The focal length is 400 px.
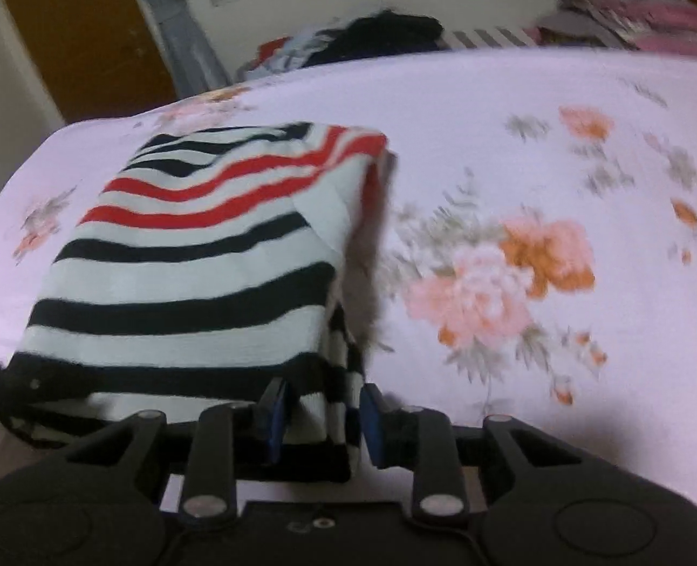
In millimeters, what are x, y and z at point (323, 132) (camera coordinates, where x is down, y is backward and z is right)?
(-115, -292, -18)

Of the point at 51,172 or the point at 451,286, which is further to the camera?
the point at 51,172

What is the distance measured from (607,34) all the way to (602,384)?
3.728 ft

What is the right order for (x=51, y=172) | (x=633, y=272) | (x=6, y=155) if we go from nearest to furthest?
1. (x=633, y=272)
2. (x=51, y=172)
3. (x=6, y=155)

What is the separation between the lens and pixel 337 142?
0.897 ft

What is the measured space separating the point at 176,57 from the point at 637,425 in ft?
6.58

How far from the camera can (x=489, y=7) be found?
141.6 cm

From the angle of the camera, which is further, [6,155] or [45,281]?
[6,155]

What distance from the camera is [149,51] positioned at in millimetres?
1605

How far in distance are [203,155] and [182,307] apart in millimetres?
164

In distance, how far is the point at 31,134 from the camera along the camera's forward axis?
1.73 meters

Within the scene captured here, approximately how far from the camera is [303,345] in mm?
155

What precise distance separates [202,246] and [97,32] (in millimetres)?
2198

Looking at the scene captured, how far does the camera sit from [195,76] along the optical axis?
1605 mm

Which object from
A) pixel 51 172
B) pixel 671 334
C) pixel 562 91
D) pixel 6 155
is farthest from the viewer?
pixel 6 155

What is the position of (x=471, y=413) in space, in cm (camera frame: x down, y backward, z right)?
(5.5, -15.9, 5.3)

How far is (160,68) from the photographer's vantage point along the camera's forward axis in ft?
5.49

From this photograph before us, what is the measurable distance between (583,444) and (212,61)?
2015 millimetres

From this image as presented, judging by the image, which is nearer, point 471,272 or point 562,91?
point 471,272

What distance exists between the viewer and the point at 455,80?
1.269ft

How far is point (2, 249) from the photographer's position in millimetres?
372

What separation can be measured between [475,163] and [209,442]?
27.4 cm

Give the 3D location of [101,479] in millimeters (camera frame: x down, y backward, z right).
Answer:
(34, -54, -43)
